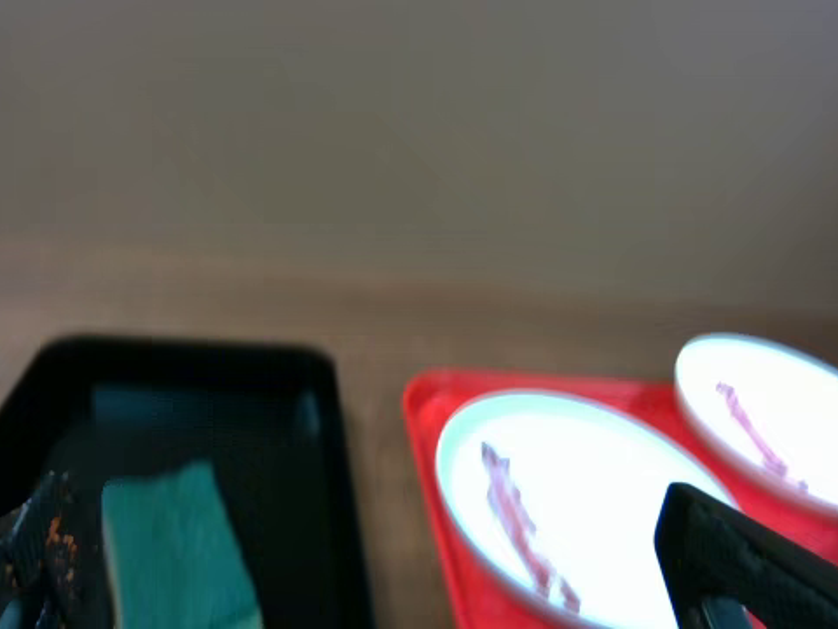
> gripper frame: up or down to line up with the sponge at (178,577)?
down
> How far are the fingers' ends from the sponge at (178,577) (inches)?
7.0 inches
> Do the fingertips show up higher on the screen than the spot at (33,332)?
no
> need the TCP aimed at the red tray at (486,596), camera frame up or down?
down
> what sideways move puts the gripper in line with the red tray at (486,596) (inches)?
right by 2.2 inches
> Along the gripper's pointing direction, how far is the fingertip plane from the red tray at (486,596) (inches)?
4.9 inches
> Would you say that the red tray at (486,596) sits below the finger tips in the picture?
yes
